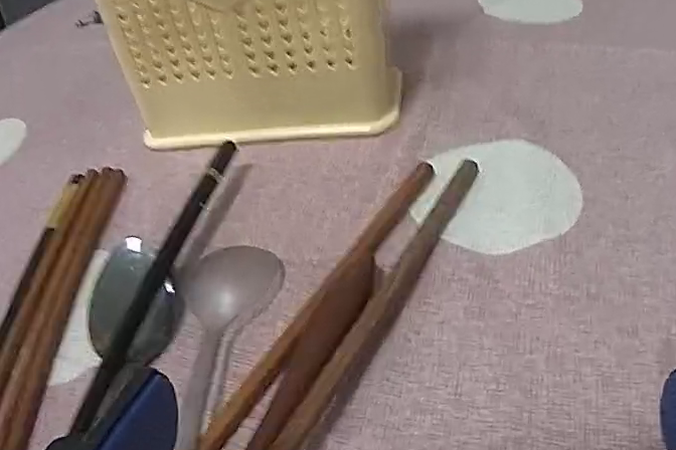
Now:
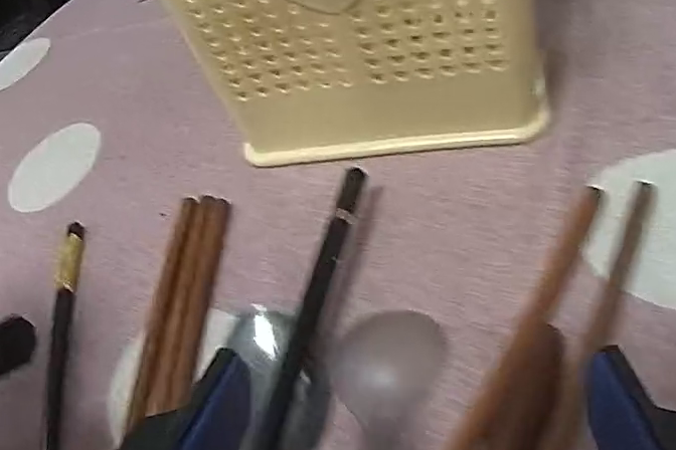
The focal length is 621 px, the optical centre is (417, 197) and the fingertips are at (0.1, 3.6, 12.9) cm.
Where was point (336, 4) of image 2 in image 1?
[225, 3]
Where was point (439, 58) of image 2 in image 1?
[304, 55]
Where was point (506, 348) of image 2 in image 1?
[329, 275]
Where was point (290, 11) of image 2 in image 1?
[189, 8]
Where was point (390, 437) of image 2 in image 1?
[226, 341]
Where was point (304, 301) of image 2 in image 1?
[170, 232]
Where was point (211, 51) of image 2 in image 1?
[126, 41]
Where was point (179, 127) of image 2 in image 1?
[94, 123]
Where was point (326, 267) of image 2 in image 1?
[193, 209]
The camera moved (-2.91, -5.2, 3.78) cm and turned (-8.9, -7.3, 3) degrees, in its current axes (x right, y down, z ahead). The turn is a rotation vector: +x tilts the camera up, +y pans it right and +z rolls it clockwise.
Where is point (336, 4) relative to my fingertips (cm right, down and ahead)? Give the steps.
Match in image 1: (225, 3)
Lens distortion: too large to triangulate
Depth by eye ≈ 20.3 cm
Right of the camera ≈ -2.8 cm
Down from the camera ≈ -6.6 cm
From the fingertips = (right, down, depth) - fingertips = (-2.8, -6.6, 20.3) - (0.1, 3.6, 12.9) = (-2.9, -10.2, 7.4) cm
Would closing now pinch that exact spot? no
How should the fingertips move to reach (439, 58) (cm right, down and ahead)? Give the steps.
Match in image 1: (304, 55)
Lens distortion: small
With the camera's turn undone = (304, 55) rotated by (8.9, 7.3, -3) degrees = (371, -44)
Shift in y = -44 - 58 = -102 px
Pixels from centre = -44 - 197 = -241 px
Depth = (focal length * move down - pixels from centre * move ahead) / shift = (621 * (-5.2) - (-241) * 3.78) / (-102) = (-3229.2 - (-910.98)) / (-102) = -2318.22 / (-102) = 22.7 cm
Right of the camera = (x - centre x) * depth / focal length = (439 - 417) * 22.7 / 621 = 0.8 cm
Down from the camera = (y - centre y) * depth / focal length = (58 - 197) * 22.7 / 621 = -5.1 cm
From the fingertips = (right, down, depth) - fingertips = (0.8, -5.1, 22.7) - (0.1, 3.6, 12.9) = (0.7, -8.7, 9.8) cm
Would closing now pinch that exact spot? no
